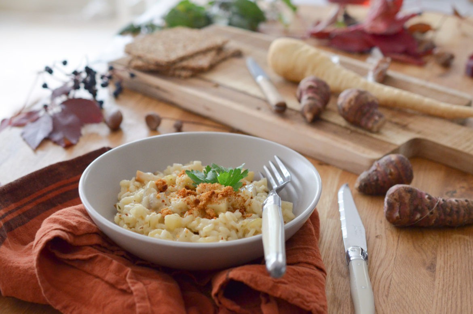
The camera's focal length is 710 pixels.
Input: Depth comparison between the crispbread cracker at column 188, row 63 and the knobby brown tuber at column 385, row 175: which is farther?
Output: the crispbread cracker
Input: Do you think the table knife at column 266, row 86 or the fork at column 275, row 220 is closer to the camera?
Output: the fork
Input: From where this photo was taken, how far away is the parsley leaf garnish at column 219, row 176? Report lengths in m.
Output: 0.609 meters
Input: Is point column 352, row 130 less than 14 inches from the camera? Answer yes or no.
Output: no
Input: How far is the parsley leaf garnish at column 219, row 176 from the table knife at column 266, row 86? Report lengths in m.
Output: 0.305 meters
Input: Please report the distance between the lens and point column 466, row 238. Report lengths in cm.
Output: 65.6 centimeters
